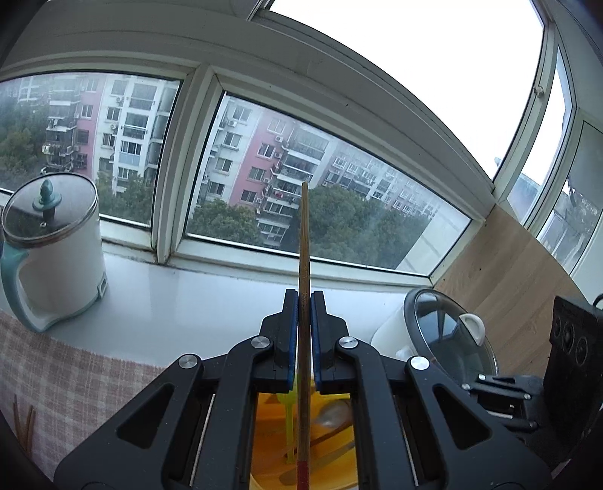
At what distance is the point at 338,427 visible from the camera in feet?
0.60

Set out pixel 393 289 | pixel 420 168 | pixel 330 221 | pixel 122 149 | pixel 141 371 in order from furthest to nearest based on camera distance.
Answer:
pixel 393 289 → pixel 330 221 → pixel 420 168 → pixel 122 149 → pixel 141 371

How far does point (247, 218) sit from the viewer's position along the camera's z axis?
45.1 centimetres

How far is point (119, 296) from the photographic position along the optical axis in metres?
0.28

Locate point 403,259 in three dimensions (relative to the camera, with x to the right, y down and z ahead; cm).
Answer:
(32.1, 6.9, 68.9)

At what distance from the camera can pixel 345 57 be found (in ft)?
0.94

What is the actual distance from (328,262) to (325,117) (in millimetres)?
362

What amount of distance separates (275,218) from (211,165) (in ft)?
0.55

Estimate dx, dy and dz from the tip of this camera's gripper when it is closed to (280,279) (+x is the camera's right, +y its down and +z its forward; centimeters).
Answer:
(-4.6, 5.5, 36.3)

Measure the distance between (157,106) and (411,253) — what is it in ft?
2.47

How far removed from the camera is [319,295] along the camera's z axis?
0.375 ft

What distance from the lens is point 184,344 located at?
0.28 m

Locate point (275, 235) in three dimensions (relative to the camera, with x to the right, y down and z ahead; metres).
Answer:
(-0.058, -0.005, 0.494)

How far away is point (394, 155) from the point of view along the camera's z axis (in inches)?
15.51

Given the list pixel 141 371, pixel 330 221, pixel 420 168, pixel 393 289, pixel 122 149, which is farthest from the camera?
pixel 393 289

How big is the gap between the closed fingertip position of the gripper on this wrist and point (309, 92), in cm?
27.3

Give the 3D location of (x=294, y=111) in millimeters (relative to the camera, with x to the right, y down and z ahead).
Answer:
(-12, -194, 320)

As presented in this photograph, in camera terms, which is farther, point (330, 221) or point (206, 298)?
point (330, 221)

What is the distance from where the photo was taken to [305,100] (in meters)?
0.28

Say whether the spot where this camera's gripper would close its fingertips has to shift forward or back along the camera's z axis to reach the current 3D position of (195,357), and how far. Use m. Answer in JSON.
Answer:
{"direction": "back", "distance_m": 0.064}

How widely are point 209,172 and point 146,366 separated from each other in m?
0.32

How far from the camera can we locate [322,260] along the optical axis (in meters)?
0.58

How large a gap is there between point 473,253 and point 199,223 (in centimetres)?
80.5

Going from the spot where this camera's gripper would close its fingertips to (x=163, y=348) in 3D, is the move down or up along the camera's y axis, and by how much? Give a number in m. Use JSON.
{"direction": "down", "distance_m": 0.119}

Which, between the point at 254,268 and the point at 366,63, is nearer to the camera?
the point at 366,63

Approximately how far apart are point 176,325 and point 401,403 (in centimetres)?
33.3

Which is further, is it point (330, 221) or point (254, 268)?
point (330, 221)
